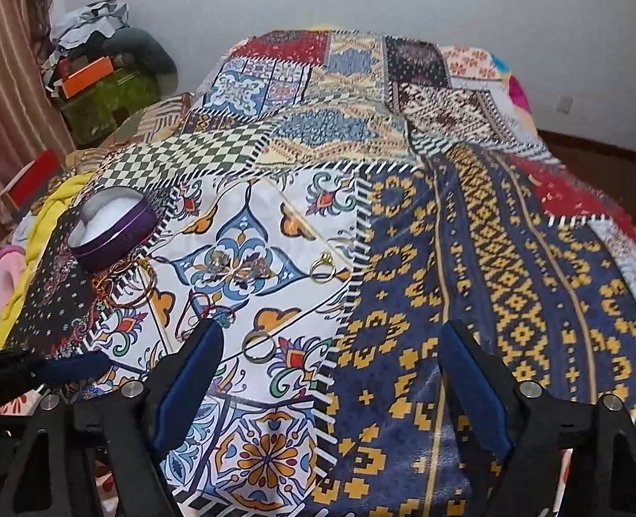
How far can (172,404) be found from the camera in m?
0.070

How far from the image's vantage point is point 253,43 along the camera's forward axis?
67.3 cm

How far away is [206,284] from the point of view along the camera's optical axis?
0.784ft

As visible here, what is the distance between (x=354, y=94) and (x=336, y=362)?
532 millimetres

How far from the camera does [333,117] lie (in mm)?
401

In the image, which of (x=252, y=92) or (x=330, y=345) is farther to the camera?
(x=252, y=92)

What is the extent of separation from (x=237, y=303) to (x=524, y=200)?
0.226m

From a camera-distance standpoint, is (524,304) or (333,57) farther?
(333,57)

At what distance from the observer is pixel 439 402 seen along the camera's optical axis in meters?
0.112

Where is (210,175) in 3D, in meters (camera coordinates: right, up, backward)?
(-0.108, 0.083, -0.300)

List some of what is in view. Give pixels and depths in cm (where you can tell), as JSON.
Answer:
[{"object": "open purple heart-shaped tin", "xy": [114, 225], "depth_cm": 25.7}, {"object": "gold ring", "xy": [322, 267]}, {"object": "silver ring", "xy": [258, 346]}, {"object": "red cord bracelet", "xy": [206, 307]}]

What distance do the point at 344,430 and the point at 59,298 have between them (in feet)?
0.929

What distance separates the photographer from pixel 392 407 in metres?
0.118

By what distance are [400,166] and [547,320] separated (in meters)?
0.193

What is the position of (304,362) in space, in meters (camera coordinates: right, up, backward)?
(-0.009, -0.063, -0.186)

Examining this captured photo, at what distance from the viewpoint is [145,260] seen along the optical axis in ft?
0.862

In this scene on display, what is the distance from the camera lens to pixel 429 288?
16.9 centimetres

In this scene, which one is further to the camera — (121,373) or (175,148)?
(175,148)
